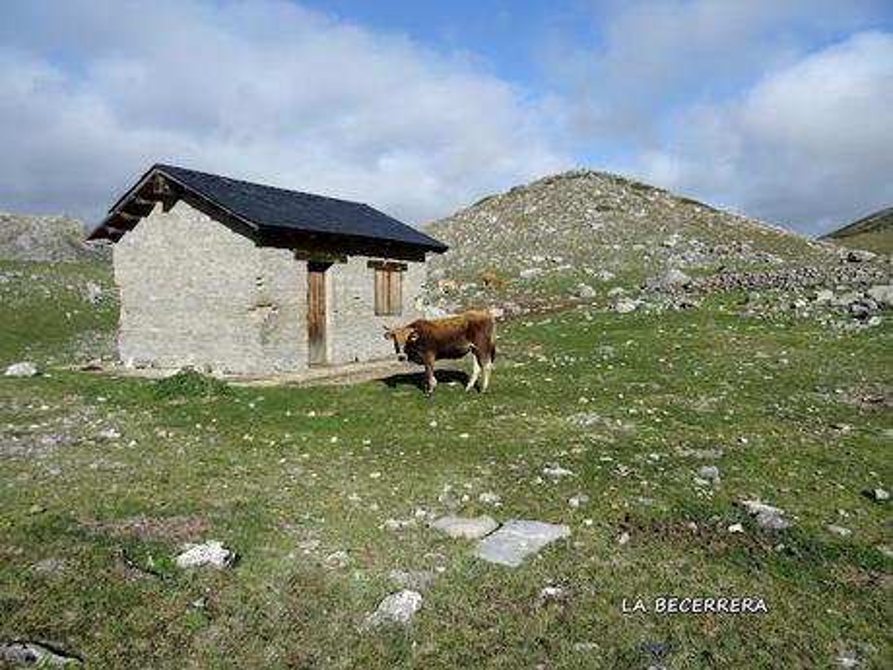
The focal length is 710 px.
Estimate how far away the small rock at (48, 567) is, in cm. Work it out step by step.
Opposite edges: (33, 569), (63, 563)
Physical span ≈ 33.5 cm
Apparent span = sqrt((63 - 33)^2 + (569 - 563)^2) = 31 px
Depth = focal length * physical span / apparent span = 710 * 33.5 / 31 = 767.3 cm
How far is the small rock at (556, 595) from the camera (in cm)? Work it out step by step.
Opposite edges: (538, 594), (569, 594)
Physical span ≈ 31.8 cm
Apparent span = 569 - 538 = 31 px
Depth = focal length * physical span / apparent span = 710 * 31.8 / 31 = 728.3 cm
